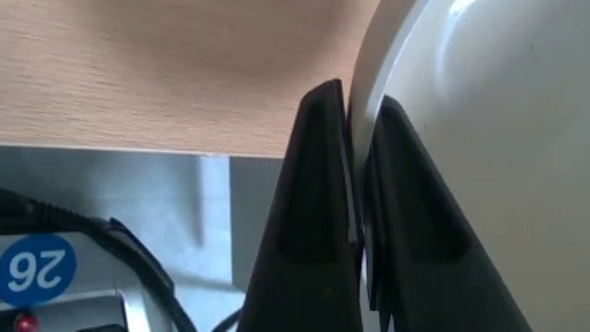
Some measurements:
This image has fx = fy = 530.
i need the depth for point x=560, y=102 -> 17.8 cm or so.
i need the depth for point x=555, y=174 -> 18.7 cm or so.
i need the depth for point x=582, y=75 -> 17.4 cm or so.
